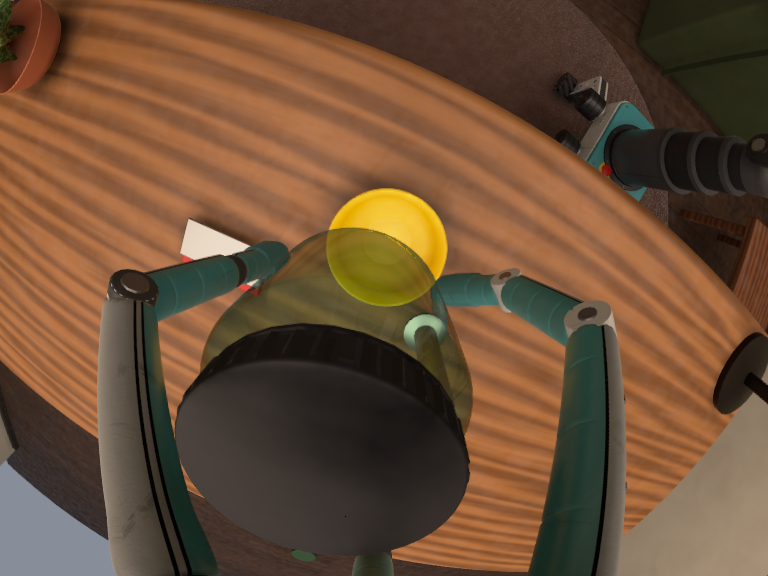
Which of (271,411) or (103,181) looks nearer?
(271,411)

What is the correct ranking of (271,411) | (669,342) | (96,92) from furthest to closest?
(669,342) > (96,92) > (271,411)

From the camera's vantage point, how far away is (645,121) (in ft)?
2.53

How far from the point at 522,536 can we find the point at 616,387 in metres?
0.92

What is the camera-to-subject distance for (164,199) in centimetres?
43.8

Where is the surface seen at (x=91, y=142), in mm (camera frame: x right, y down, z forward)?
(-470, -234, 403)

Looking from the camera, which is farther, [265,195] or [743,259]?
[743,259]

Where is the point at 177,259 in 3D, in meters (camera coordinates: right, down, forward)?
(-0.307, -0.042, 0.468)

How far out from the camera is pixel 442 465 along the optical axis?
0.259 ft

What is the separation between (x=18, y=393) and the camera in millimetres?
1733

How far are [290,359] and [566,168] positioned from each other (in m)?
0.47

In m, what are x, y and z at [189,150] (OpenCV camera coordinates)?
(-0.268, -0.189, 0.416)

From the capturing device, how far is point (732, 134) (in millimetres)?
1010

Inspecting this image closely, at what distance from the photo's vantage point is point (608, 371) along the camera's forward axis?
0.07 metres

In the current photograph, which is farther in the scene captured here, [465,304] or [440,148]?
[440,148]

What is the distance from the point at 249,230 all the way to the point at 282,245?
328 millimetres

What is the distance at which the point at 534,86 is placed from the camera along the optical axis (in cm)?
109.5

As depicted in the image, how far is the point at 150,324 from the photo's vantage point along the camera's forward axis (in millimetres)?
71

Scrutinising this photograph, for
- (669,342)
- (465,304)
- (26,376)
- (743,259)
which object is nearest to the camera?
(465,304)

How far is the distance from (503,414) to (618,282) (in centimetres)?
28.5

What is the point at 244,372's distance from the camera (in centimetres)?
7.1

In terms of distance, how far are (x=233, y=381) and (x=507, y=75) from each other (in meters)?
1.38

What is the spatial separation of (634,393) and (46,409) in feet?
11.09
